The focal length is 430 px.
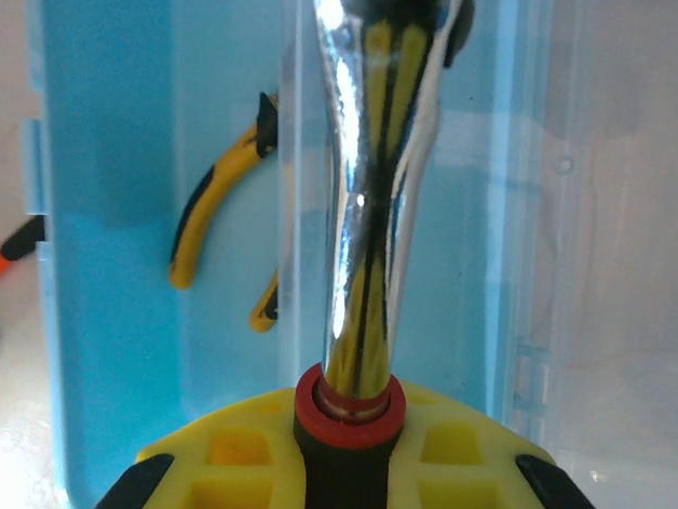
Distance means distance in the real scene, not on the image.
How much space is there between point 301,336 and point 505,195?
108 mm

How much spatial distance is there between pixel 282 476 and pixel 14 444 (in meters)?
0.271

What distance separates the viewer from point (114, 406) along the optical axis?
158mm

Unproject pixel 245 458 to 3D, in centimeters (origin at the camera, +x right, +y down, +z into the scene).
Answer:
(-1.5, 3.2, 6.6)

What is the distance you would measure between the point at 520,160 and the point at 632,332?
83 millimetres

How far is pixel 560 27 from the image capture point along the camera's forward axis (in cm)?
16.4

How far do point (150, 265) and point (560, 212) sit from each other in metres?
0.169

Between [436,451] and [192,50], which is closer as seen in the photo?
[436,451]

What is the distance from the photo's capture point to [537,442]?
18.3 cm

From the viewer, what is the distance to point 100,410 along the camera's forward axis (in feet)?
0.499

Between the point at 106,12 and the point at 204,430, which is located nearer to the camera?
the point at 204,430

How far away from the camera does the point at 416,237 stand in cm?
18.1

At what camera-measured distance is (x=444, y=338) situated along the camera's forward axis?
0.183 metres

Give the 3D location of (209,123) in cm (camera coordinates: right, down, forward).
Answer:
(-5.9, -6.0, 19.4)

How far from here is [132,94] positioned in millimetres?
163

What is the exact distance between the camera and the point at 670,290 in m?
0.167

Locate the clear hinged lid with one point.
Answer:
(609,233)

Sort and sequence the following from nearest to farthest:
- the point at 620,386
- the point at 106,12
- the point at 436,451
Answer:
the point at 436,451
the point at 106,12
the point at 620,386
